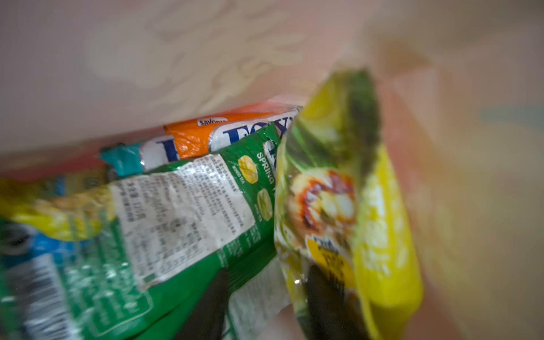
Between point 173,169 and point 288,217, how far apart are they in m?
0.069

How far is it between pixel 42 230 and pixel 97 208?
0.69 inches

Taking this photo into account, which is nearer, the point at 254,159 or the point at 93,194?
the point at 93,194

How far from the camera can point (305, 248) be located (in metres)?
0.094

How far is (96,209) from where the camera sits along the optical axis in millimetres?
85

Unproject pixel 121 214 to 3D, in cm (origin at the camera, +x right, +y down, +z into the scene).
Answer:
(-6.8, 2.0, 8.8)

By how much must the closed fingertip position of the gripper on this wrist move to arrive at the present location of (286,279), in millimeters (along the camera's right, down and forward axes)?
(9, 6, 11)

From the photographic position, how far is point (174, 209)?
9.8 centimetres

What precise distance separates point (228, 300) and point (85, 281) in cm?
6.1

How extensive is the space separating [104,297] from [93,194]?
4.2cm

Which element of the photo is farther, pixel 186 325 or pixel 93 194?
pixel 93 194

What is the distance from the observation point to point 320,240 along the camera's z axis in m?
0.087

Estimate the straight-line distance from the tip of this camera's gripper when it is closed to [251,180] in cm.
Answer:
5.0

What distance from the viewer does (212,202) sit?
0.346 feet

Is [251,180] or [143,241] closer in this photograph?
[143,241]

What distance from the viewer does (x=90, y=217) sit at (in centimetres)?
8.3

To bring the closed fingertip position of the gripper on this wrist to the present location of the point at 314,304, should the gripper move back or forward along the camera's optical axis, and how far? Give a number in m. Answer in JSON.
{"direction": "back", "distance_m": 0.019}

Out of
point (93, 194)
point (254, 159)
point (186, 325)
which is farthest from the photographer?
point (254, 159)

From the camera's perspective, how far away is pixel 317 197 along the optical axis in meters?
0.086

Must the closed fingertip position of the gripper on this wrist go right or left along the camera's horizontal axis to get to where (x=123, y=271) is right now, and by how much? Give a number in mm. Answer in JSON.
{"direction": "left", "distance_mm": 64}

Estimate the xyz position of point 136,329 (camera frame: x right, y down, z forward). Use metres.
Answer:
(-0.057, 0.065, 0.083)

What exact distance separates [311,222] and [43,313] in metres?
0.112

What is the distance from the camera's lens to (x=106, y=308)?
79mm

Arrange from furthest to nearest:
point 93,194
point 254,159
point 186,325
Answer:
point 254,159 > point 93,194 > point 186,325

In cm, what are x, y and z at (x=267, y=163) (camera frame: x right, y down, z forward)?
(0.0, -0.3, 12.3)

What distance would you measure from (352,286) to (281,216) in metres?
0.042

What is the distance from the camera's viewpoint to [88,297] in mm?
78
